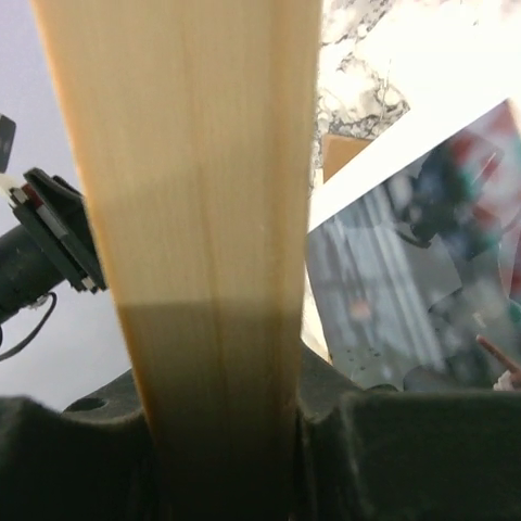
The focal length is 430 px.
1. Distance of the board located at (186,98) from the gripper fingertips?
Around 109 mm
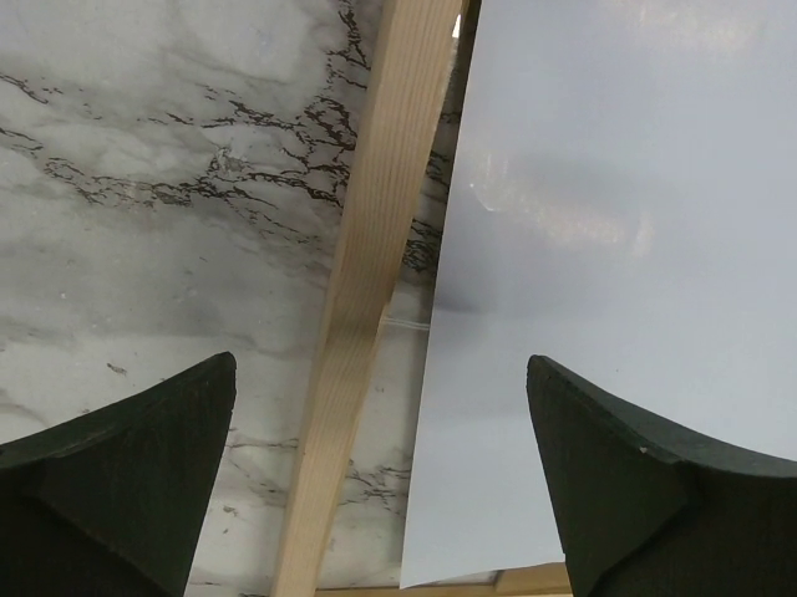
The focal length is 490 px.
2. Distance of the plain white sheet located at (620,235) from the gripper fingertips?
Around 95 mm
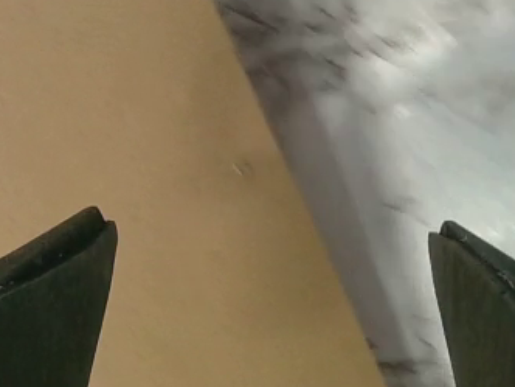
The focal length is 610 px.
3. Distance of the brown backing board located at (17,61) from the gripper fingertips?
Around 97 mm
